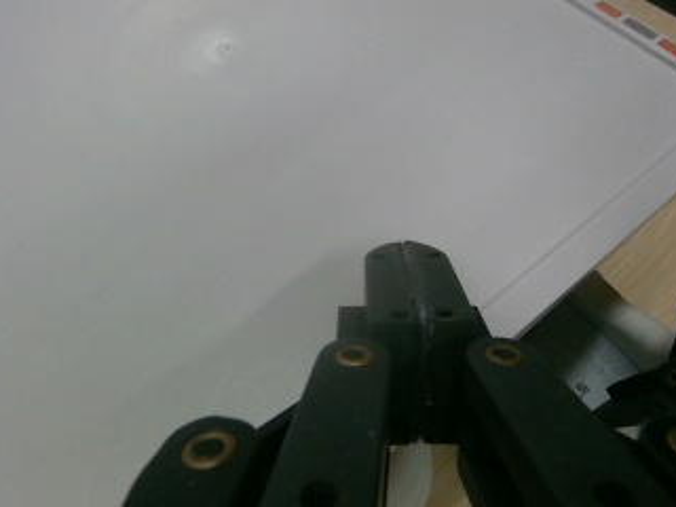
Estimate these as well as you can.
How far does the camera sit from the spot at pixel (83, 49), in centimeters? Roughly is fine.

Somewhere near 17 centimeters.

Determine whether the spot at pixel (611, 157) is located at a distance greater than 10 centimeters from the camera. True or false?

true

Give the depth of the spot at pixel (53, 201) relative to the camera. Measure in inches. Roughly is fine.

I'd estimate 5 inches.

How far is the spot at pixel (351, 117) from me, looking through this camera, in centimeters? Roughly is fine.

Maybe 15 centimeters.

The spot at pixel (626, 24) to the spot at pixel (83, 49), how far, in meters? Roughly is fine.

Around 0.20 meters, point to point.

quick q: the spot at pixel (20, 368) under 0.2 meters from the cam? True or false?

true

